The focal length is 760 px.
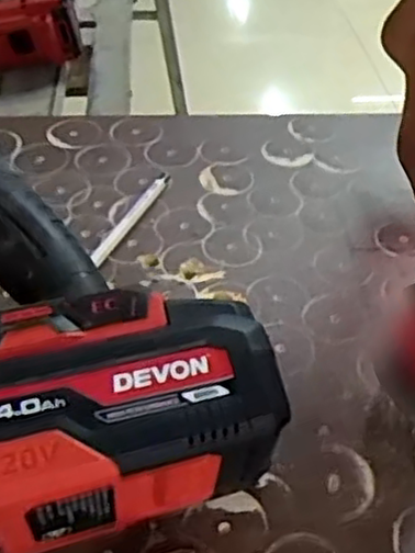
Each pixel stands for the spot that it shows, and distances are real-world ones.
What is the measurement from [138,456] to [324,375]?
5.41 inches

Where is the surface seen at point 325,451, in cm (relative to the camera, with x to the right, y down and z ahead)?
(5.4, 7.9, 34.7)

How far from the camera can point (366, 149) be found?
1.690 ft

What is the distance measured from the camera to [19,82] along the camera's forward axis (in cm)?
62.7

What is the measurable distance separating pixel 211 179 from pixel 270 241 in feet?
0.227

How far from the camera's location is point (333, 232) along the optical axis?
0.459 m

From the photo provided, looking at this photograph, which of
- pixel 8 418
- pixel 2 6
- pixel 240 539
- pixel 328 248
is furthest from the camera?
pixel 2 6

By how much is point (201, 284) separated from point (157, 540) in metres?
0.148

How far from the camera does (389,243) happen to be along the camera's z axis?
449 millimetres

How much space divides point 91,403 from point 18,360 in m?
0.031

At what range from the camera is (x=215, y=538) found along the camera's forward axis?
0.320m

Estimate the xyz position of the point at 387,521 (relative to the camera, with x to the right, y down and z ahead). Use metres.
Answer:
(0.076, 0.103, 0.320)

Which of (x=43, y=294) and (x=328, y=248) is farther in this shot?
(x=328, y=248)

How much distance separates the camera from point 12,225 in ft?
1.106

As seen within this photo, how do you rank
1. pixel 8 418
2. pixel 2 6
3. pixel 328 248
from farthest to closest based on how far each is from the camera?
pixel 2 6 > pixel 328 248 > pixel 8 418

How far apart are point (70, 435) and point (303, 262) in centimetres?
20.8

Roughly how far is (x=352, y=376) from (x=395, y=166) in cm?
18.0

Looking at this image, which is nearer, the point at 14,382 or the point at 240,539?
the point at 14,382

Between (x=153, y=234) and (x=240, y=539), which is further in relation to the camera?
(x=153, y=234)

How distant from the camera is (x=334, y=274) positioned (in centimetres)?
43.2

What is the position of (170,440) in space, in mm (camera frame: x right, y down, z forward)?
(-11, 55, 268)

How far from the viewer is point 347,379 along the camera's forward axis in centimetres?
37.6

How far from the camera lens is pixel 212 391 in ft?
0.912
